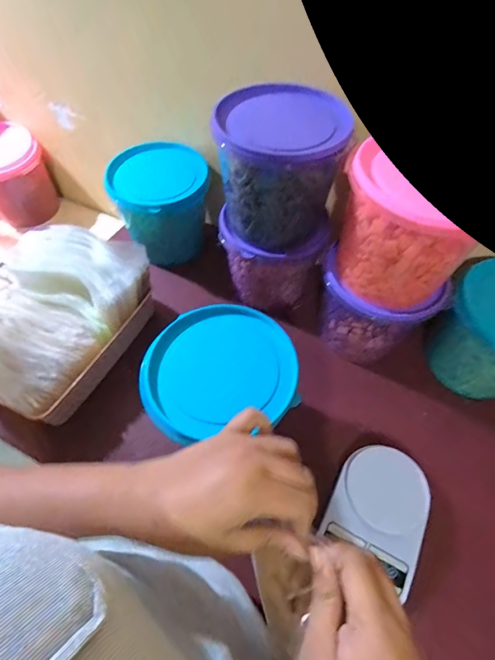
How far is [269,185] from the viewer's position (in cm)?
51.1

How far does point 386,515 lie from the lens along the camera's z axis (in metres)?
0.535

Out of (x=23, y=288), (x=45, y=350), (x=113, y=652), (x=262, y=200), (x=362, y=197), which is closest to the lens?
(x=113, y=652)

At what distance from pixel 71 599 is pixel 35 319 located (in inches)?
22.36

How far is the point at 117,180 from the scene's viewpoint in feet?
2.333

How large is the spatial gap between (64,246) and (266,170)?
42.1 cm

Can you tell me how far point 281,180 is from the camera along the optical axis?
50.3 cm

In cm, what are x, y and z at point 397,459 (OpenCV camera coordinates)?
(24.1, 20.7, 56.3)

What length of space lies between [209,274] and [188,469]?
0.775 meters

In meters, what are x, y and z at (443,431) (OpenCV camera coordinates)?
(0.359, 0.185, 0.643)

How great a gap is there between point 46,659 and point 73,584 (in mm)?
28

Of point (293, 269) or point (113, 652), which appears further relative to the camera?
point (293, 269)

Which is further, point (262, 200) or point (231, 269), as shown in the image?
point (231, 269)

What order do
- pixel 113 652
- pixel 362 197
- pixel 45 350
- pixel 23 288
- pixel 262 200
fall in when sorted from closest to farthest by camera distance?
1. pixel 113 652
2. pixel 362 197
3. pixel 262 200
4. pixel 45 350
5. pixel 23 288

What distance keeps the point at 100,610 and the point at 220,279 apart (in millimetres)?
882

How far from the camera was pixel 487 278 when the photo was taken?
589mm

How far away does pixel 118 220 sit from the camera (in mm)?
1071

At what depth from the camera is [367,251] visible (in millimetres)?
506

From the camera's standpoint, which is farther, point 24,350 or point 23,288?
point 23,288

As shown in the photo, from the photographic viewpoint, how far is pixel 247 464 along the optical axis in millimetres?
237

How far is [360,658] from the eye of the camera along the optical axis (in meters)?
0.191

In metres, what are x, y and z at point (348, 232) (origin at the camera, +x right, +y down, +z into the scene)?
(0.151, -0.146, 0.525)

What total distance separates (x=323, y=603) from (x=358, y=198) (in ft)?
1.459
